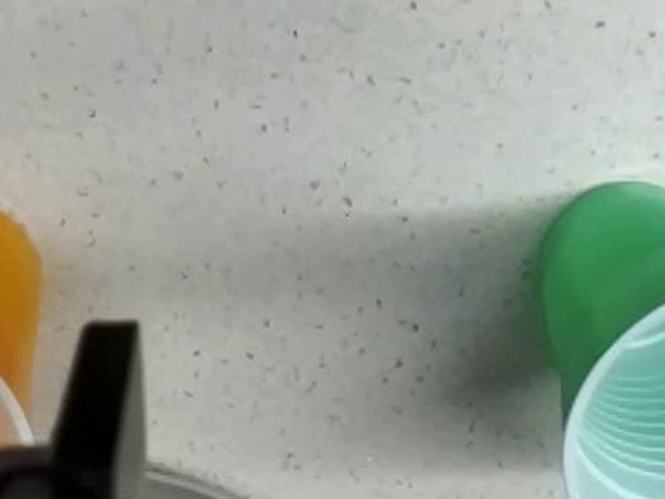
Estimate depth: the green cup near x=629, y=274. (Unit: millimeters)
335 mm
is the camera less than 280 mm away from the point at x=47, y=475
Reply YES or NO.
YES
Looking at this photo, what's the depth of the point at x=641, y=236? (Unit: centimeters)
35.7 cm
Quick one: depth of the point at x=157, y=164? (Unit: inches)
15.9 in
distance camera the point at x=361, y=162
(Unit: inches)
16.0 in
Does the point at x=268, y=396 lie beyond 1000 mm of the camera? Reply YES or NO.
NO
